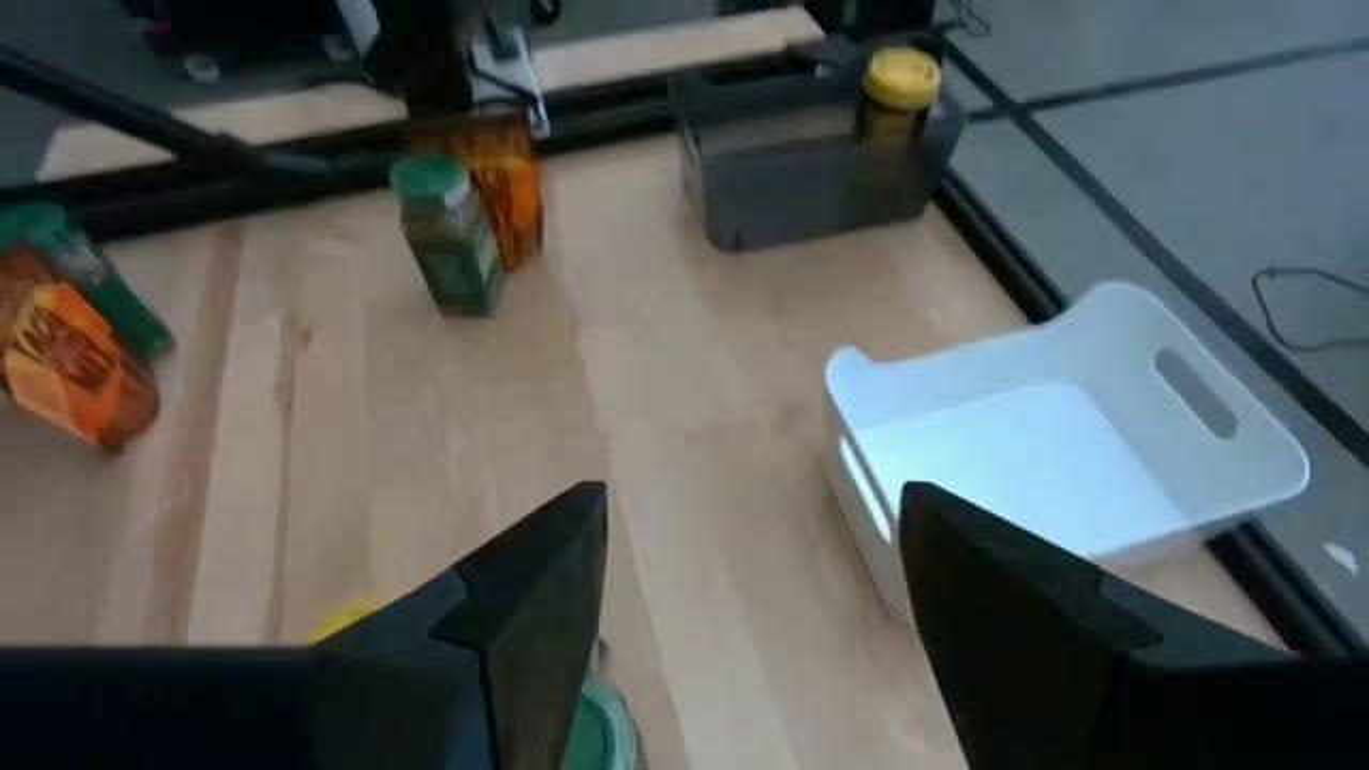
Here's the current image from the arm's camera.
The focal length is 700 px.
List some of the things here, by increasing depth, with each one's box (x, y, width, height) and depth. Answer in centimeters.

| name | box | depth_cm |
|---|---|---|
| orange spice bottle | [0, 274, 160, 179] | 39.1 |
| green lid jar | [0, 203, 175, 158] | 39.4 |
| white plastic basket | [824, 282, 485, 340] | 41.1 |
| green lid jar | [389, 154, 116, 160] | 42.8 |
| yellow lid jar | [856, 47, 85, 96] | 45.5 |
| gray plastic bin | [670, 53, 295, 199] | 46.1 |

